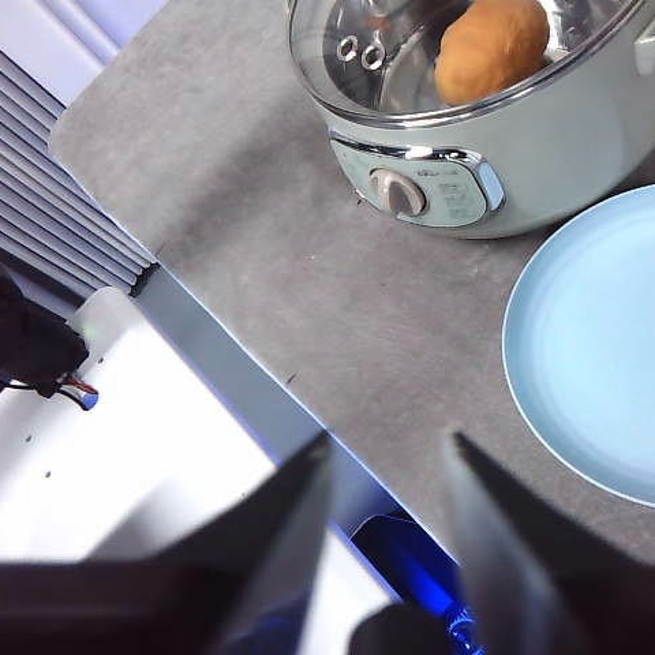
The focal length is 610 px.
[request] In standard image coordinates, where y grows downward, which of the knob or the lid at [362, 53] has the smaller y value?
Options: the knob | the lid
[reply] the lid
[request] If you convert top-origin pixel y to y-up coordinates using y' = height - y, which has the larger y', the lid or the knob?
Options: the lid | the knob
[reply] the lid
